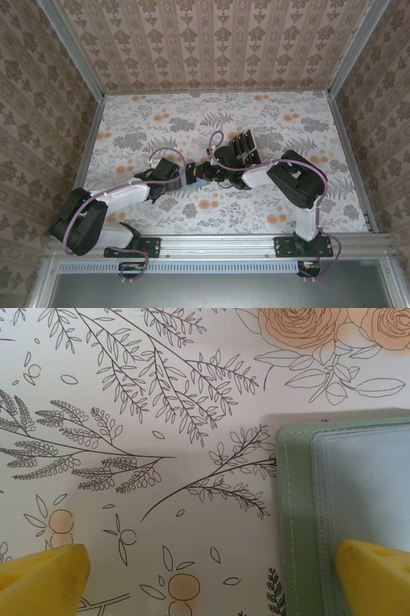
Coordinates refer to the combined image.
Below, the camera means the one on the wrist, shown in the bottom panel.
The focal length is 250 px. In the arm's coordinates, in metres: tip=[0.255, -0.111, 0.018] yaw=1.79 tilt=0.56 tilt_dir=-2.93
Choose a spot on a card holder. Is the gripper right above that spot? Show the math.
Card holder: pixel (298, 501)
Going straight down, the gripper lands at: (211, 548)
Gap right in the image ≈ 0.034 m
Gap up in the image ≈ 0.019 m
Image right, in the arm's axes = (cos(yaw), sin(yaw)) = (cos(1.79), sin(1.79)) = (-0.217, 0.976)
Image up, in the arm's axes = (-sin(yaw), cos(yaw)) = (-0.976, -0.217)
Move = gap right × image right + gap up × image up = 0.034 × (-0.217, 0.976) + 0.019 × (-0.976, -0.217) = (-0.026, 0.029) m
Goal = tip + move = (0.255, -0.111) + (-0.026, 0.029) = (0.229, -0.082) m
Length of the move = √((-0.026)² + 0.029²) = 0.039 m
Lined up (within 0.02 m)? 0.039 ≥ 0.02, so no
